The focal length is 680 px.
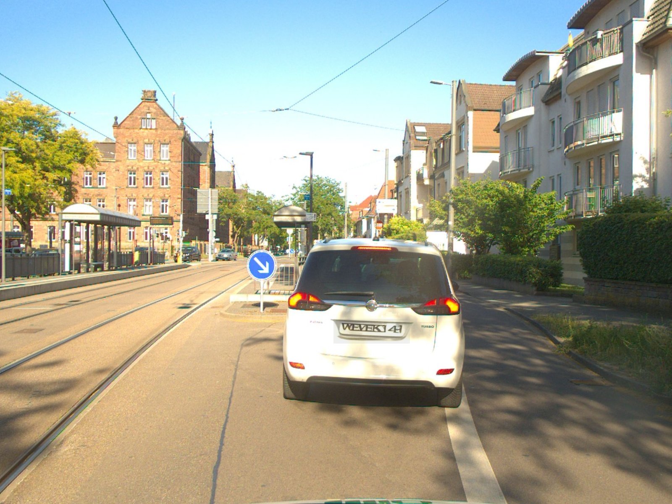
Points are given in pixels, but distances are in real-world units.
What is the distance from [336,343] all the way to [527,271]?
62.1ft

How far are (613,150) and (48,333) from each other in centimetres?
2205

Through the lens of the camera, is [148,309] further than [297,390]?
Yes

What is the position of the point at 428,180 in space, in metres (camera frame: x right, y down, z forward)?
(8.71, -6.45, 63.84)

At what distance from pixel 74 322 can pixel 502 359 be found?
28.7ft

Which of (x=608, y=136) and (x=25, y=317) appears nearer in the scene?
(x=25, y=317)

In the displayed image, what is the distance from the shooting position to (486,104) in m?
50.3

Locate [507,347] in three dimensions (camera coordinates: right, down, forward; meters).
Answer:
(2.84, 1.52, 11.22)

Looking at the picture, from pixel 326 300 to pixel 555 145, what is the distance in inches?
1180

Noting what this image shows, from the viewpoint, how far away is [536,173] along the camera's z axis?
34.9 meters

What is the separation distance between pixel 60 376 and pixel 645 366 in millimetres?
7253

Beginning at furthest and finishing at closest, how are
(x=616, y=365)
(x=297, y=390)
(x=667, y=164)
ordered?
(x=667, y=164), (x=616, y=365), (x=297, y=390)

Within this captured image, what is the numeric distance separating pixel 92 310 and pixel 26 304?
11.2 ft

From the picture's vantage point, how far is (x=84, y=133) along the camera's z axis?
184 feet

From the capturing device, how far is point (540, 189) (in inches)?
1356

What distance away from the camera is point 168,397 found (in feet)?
23.2

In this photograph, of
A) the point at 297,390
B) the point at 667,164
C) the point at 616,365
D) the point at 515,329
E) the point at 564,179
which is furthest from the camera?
the point at 564,179

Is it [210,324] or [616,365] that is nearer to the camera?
[616,365]

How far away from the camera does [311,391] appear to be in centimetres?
626

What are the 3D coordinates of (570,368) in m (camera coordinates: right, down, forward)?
(3.23, 1.54, 9.34)

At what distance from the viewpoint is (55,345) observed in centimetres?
1090

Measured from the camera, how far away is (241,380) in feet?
26.0

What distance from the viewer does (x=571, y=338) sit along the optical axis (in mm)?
11610
